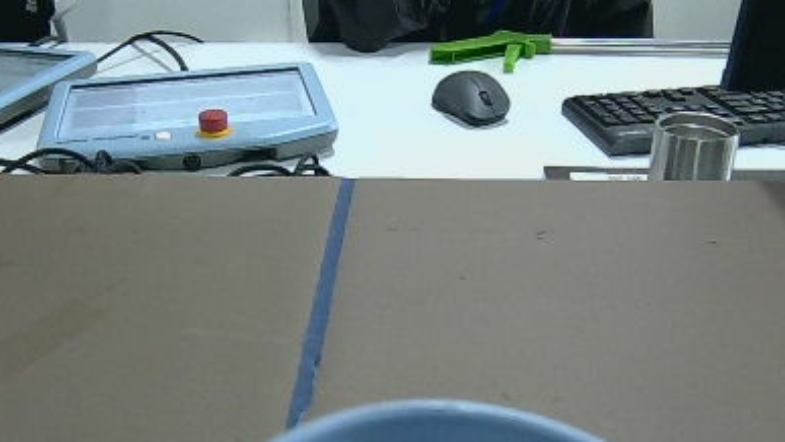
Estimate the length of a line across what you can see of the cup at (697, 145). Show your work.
Actual span: about 5.6 cm
Endpoints: (652, 145), (737, 145)
Apparent span = 737 - 652 = 85 px
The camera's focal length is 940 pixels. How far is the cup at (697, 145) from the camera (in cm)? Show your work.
Depth = focal length * actual span / apparent span = 940 * 5.6 / 85 = 61.9 cm
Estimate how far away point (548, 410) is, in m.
0.421
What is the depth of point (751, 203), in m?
0.600
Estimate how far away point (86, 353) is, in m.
0.467
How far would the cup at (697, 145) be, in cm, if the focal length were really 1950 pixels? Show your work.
Depth = focal length * actual span / apparent span = 1950 * 5.6 / 85 = 128.5 cm
